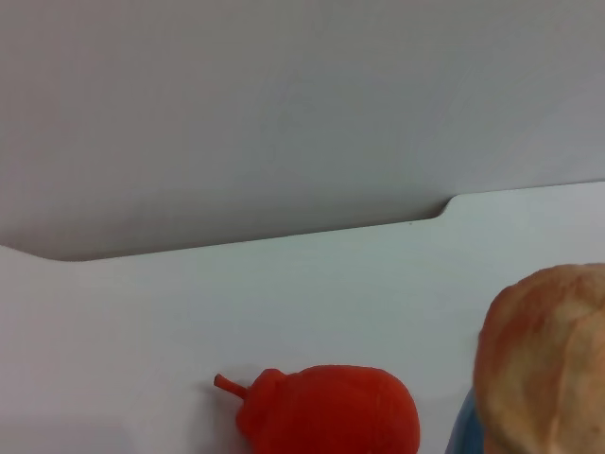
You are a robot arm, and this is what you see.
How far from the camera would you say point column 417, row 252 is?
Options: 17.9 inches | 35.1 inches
17.9 inches
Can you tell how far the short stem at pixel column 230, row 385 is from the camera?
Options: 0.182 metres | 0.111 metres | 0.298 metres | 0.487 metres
0.298 metres
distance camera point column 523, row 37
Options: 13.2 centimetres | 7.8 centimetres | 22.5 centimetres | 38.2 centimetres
38.2 centimetres
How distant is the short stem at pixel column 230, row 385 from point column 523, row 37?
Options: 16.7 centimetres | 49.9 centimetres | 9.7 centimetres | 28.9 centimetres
28.9 centimetres
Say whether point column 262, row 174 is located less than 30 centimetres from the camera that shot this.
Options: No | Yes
No
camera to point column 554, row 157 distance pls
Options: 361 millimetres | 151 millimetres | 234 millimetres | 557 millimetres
557 millimetres
